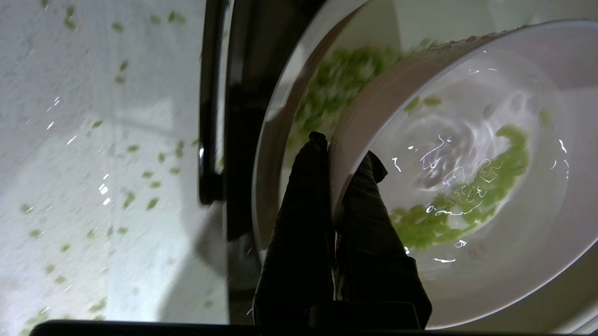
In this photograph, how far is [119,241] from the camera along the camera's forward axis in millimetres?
270

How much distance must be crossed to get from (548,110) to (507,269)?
10.1 cm

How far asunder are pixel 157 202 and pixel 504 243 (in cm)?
26.8

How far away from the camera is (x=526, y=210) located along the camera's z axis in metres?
0.189

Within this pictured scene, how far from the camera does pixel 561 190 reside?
179 millimetres

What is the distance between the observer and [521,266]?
7.56 inches

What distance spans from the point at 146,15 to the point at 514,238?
0.300 m

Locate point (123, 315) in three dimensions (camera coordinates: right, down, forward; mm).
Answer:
(-175, 141, 295)

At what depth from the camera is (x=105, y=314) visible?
29.2cm

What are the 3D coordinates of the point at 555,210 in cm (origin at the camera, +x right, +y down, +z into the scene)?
(15.4, 2.3, 18.4)

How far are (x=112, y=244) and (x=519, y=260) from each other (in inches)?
12.52

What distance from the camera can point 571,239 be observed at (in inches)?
7.05

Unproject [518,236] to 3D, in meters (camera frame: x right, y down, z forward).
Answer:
(0.139, 0.041, 0.193)

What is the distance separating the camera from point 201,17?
0.234m

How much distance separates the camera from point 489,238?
7.67 inches

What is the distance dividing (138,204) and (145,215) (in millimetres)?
12

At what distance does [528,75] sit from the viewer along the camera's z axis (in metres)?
0.147
